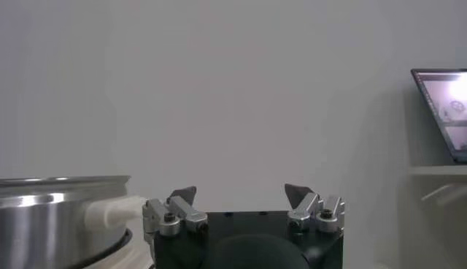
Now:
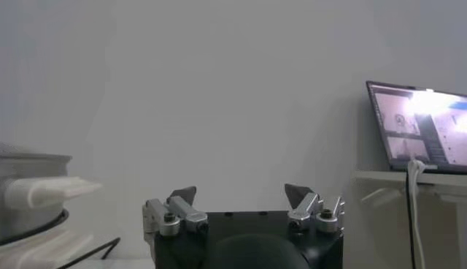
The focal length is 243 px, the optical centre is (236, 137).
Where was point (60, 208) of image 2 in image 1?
[124, 228]
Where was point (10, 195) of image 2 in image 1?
[89, 218]
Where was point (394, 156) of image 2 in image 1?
[457, 147]
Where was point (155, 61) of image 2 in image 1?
[190, 76]
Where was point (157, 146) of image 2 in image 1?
[200, 159]
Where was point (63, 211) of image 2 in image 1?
[127, 230]
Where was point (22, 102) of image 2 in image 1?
[75, 129]
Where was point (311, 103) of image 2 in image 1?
[352, 100]
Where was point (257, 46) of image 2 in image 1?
[288, 48]
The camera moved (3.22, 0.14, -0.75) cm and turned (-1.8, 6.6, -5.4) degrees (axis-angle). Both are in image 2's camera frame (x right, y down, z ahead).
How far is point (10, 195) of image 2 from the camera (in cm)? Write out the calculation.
Match in image 1: (89, 218)
Lens distortion: small
With the camera's turn undone = (89, 218) rotated by (1.8, -6.6, 5.4) degrees = (42, 199)
Shift in x = 42 - 10 = 32 px
Pixels from centre = 42 - 236 = -194 px
Depth = (focal length * move right - pixels from centre * move ahead) / shift = (243 * 3.22 - (-194) * (-0.75)) / 32 = (782.46 - 145.5) / 32 = 636.96 / 32 = 19.9 cm
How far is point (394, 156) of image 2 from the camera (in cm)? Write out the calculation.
Match in image 1: (457, 147)
Lens distortion: small
With the camera's turn undone = (457, 147) rotated by (1.8, -6.6, 5.4) degrees = (409, 156)
Shift in x = 409 - 394 = 15 px
Pixels from centre = 409 - 236 = 173 px
Depth = (focal length * move right - pixels from centre * move ahead) / shift = (243 * 3.22 - 173 * (-0.75)) / 15 = (782.46 - (-129.75)) / 15 = 912.21 / 15 = 60.8 cm
